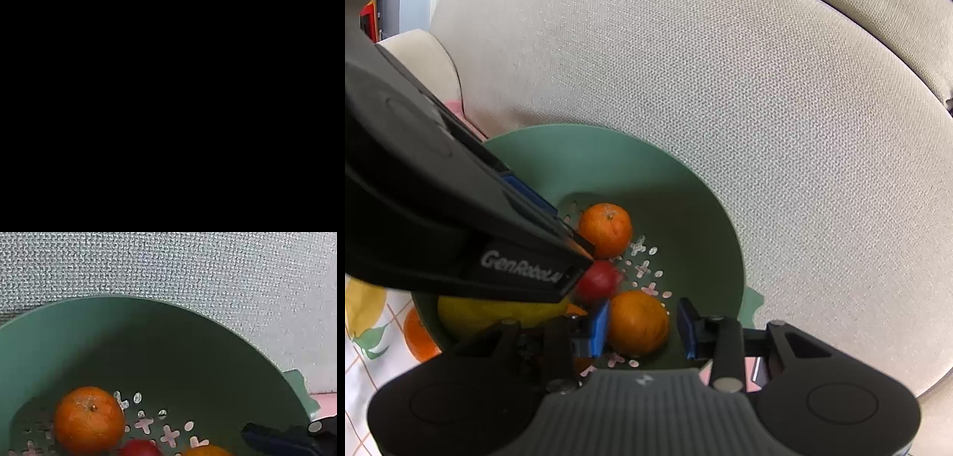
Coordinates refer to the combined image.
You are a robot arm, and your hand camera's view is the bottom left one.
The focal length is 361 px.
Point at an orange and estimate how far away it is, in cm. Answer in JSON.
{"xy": [89, 421], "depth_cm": 21.0}
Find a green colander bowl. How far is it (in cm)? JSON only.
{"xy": [30, 361], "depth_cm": 20.6}
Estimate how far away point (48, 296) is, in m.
0.201
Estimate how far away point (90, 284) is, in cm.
20.3
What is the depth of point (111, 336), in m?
0.219
